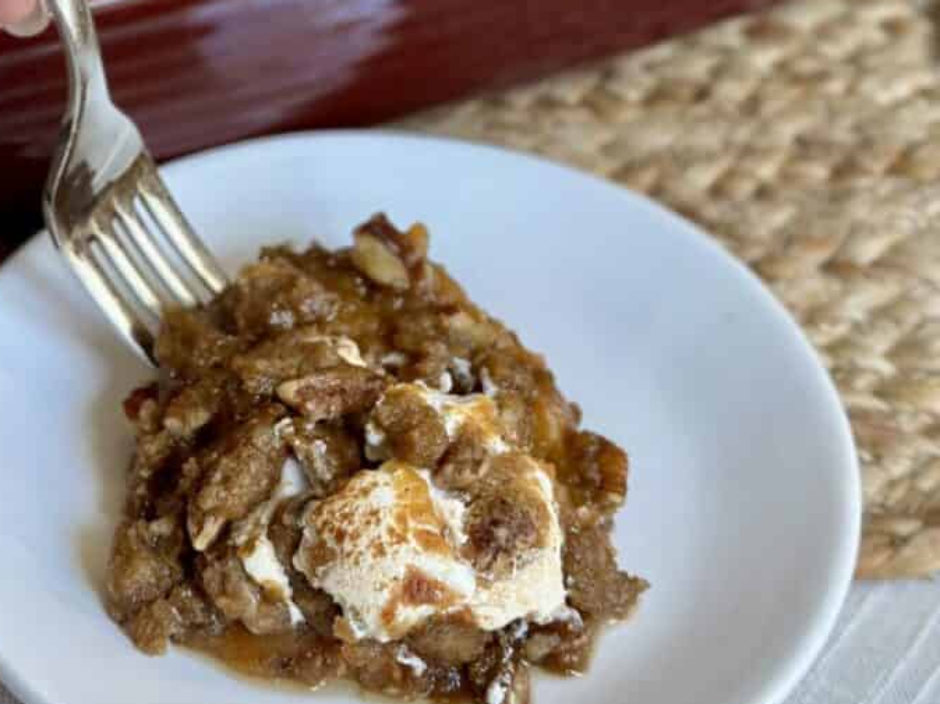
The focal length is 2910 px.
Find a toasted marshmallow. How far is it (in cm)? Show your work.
Position in the image: (426, 554)
Opposite edges: (300, 545), (561, 563)
Apparent span = √((561 − 300)² + (563 − 545)²) = 262 px
Physical span ≈ 4.2 cm
Depth = focal length × physical span / apparent span = 2910 × 4.2 / 262 = 46.6 cm
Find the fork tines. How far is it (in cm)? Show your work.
Position in the image: (142, 254)
Opposite edges: (120, 174), (151, 356)
Apparent span = √((151 − 120)² + (356 − 174)²) = 185 px
Physical span ≈ 3.3 cm
Depth = focal length × physical span / apparent span = 2910 × 3.3 / 185 = 51.9 cm
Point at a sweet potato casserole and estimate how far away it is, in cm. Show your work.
Position in the image: (367, 485)
Opposite edges: (141, 388), (629, 605)
Apparent span = √((629 − 141)² + (605 − 388)²) = 534 px
Physical span ≈ 8.8 cm
Depth = focal length × physical span / apparent span = 2910 × 8.8 / 534 = 48.0 cm
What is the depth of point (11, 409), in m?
0.520
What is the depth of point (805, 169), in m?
0.599
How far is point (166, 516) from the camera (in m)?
0.489
